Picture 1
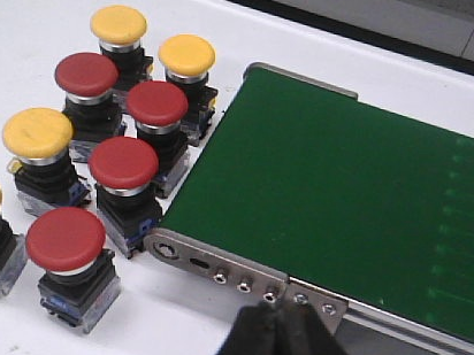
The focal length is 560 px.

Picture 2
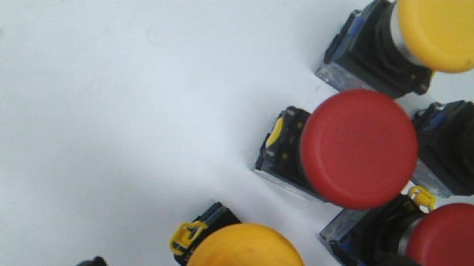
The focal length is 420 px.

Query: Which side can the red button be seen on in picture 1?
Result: left
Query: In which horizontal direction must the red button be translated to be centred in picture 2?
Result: left
